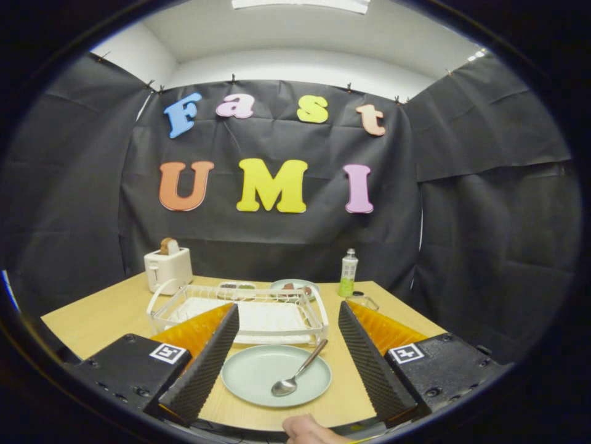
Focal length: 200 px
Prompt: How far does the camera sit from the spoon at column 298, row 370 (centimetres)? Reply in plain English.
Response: Close to 26.8 centimetres.

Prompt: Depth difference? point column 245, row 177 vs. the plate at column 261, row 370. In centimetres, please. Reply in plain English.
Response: Point column 245, row 177 sits 69.3 centimetres further back.

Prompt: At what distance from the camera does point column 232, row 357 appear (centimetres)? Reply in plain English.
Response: That's 28.0 centimetres.

